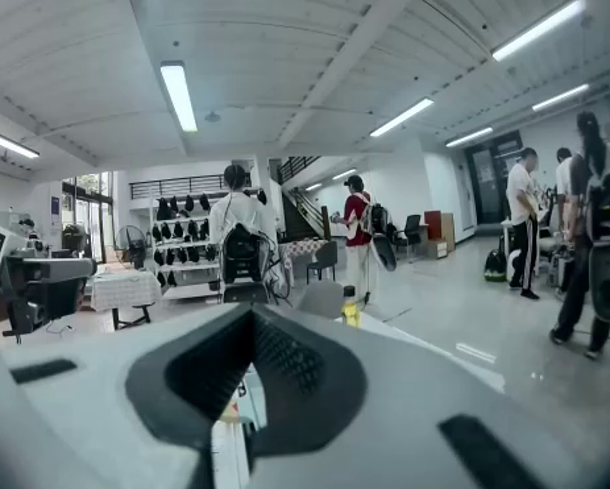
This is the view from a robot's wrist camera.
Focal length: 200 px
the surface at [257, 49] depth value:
1.36 meters.
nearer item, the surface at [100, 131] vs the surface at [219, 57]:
The surface at [219, 57].
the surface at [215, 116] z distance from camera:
1.89 meters.
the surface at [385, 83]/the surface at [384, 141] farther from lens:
The surface at [384, 141].
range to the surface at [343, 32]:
1.32 meters.
